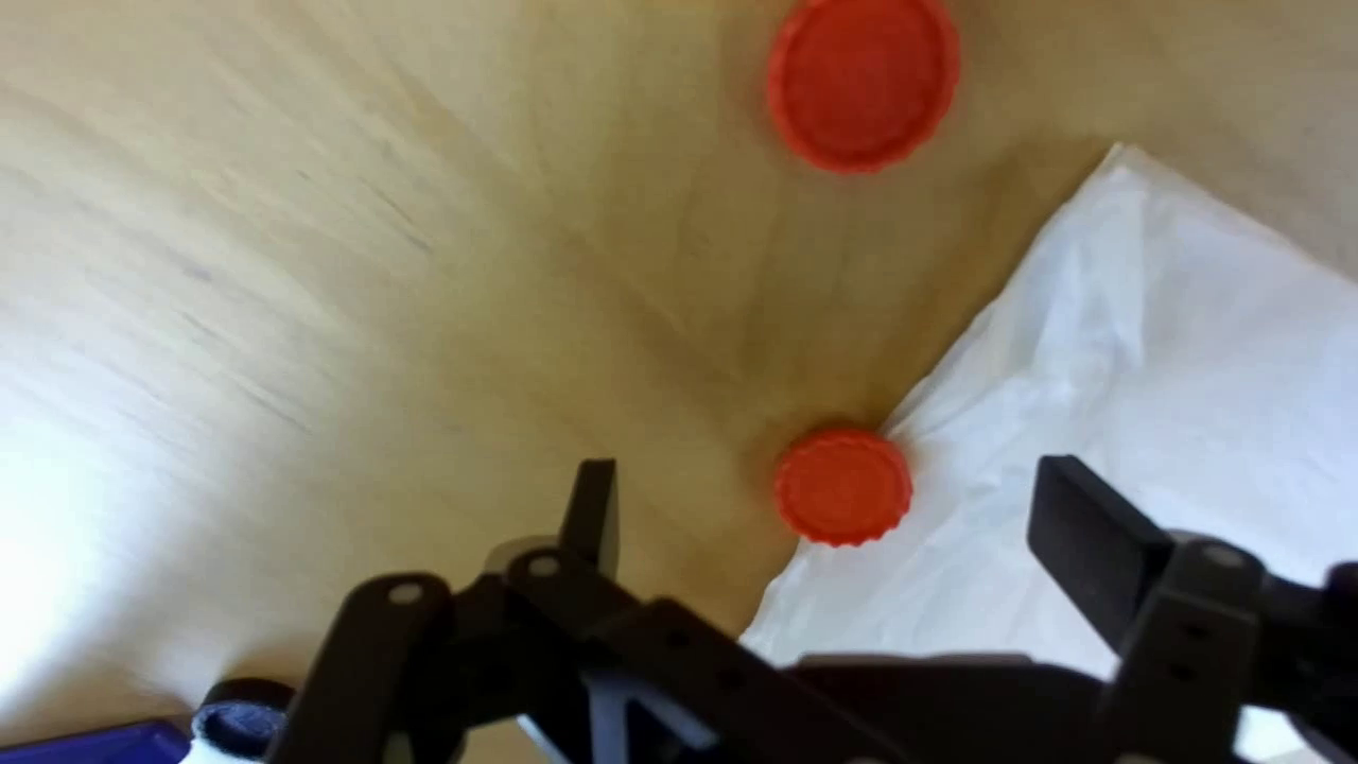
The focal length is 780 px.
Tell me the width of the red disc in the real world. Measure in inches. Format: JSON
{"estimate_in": 1.3}
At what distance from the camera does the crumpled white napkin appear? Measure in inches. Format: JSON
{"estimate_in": 6.7}
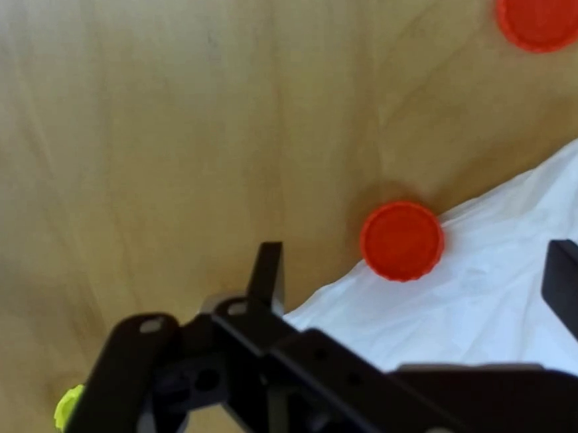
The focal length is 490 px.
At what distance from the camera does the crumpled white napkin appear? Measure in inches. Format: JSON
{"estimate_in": 8.1}
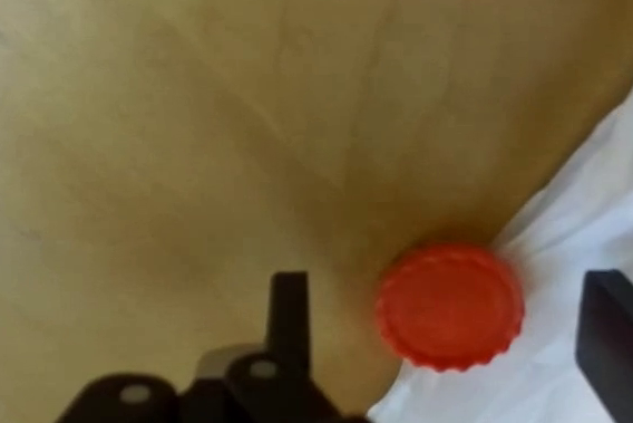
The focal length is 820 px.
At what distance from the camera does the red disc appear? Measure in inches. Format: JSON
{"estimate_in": 7.0}
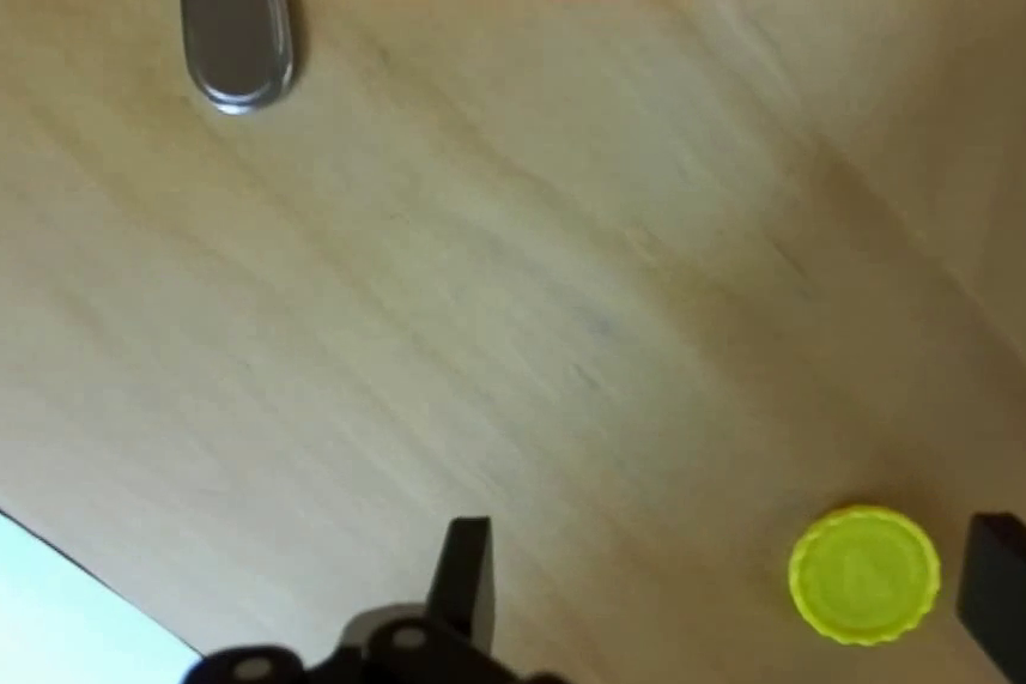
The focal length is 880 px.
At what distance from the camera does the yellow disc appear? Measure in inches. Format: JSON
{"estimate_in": 7.6}
